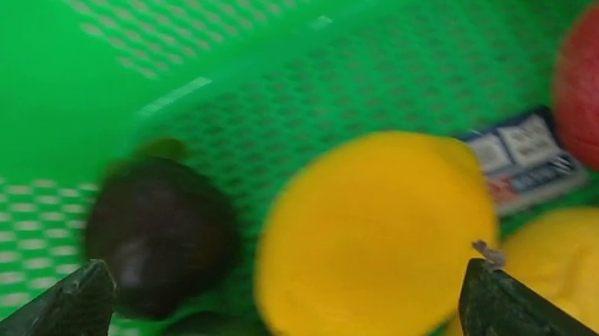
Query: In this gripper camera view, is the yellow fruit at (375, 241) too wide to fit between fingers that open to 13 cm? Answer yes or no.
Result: No
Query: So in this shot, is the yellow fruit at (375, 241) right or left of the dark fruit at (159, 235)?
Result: Right
